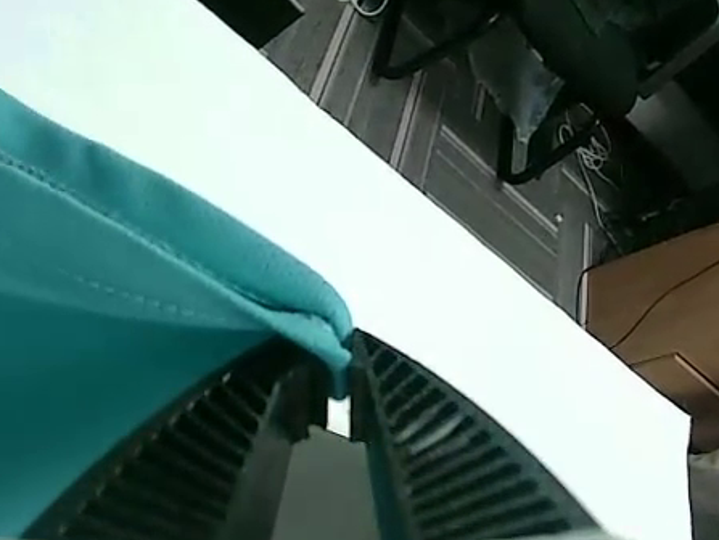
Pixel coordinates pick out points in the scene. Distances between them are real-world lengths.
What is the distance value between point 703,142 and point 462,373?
7.143 ft

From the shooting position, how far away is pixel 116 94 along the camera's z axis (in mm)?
321

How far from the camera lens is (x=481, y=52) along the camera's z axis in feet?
6.55

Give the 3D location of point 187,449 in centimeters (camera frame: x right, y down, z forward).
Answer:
(-2.3, 2.4, 10.1)

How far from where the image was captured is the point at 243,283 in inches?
5.44

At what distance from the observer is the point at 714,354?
1626 millimetres

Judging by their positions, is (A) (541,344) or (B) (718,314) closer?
(A) (541,344)

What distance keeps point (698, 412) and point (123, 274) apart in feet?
6.22

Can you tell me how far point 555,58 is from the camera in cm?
148.4

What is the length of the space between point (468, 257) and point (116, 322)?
1.072ft

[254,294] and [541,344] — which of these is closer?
[254,294]

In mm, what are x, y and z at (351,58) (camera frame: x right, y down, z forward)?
(-19, -488, 1657)

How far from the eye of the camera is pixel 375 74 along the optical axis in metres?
1.70

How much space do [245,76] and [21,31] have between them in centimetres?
10.9

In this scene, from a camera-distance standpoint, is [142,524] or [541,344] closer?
[142,524]

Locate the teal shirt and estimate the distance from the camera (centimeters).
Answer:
[20,274], 14.0 centimeters

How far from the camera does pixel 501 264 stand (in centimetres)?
46.5

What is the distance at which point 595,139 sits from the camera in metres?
2.32
